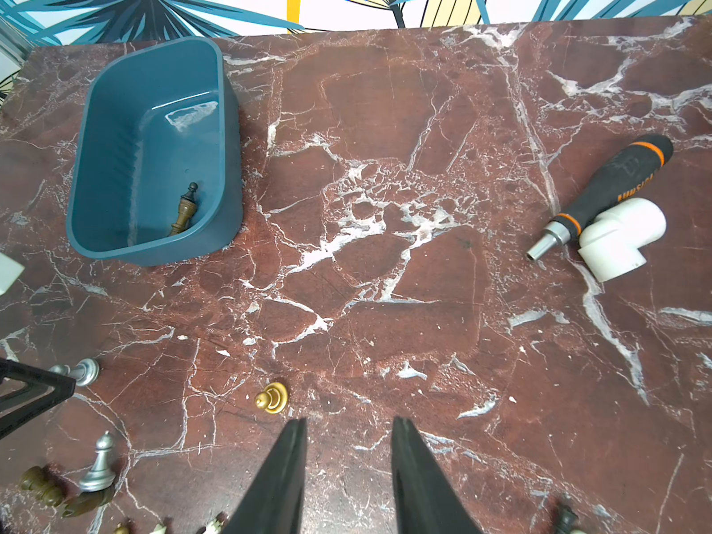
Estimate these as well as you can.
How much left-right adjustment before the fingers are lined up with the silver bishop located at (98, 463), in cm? 22.3 centimetres left
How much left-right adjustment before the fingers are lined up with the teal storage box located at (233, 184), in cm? 11.6 centimetres left
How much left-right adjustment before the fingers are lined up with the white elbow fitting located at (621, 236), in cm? 22.4 centimetres right
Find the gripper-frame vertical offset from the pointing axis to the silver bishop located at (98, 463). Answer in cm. 18.2 centimetres down
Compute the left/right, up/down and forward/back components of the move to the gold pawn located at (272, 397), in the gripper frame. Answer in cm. 6.6 centimetres left, 13.0 centimetres down, 12.5 centimetres forward
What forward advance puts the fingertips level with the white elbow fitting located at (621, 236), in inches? 6.6 inches
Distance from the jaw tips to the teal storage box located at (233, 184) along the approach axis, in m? 0.241 metres
